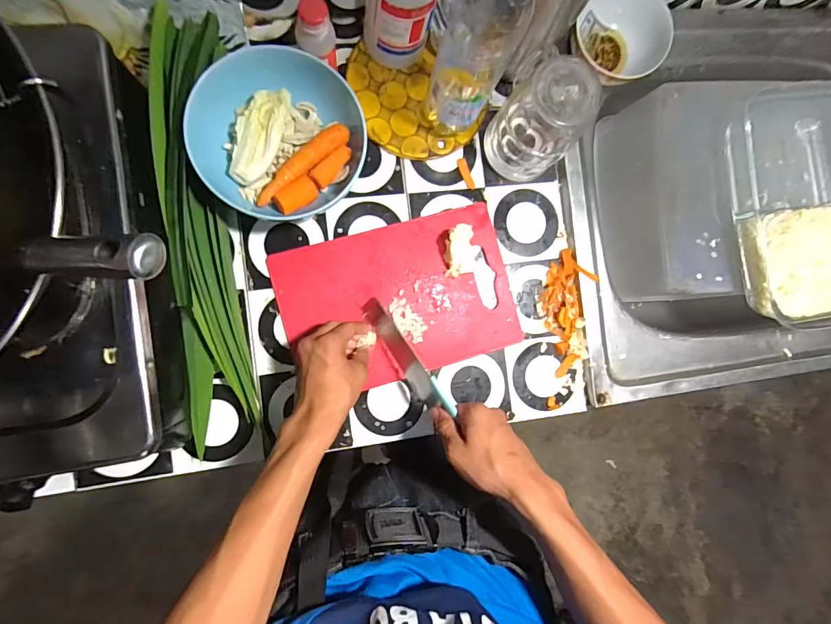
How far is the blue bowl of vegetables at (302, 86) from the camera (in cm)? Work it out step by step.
Endpoints: (182, 135), (367, 135)
True size ≈ 19.9 cm
Size in the image = 367 - 182 = 185 px
Focal length ≈ 410 px
Distance = focal length · true size / size in the image = 410 · 19.9 / 185 = 44.1 cm
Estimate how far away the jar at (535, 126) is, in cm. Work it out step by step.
Endpoints: (588, 64), (495, 171)
True size ≈ 15.7 cm
Size in the image = √((588 - 495)² + (171 - 64)²) = 142 px
Distance = focal length · true size / size in the image = 410 · 15.7 / 142 = 45.3 cm
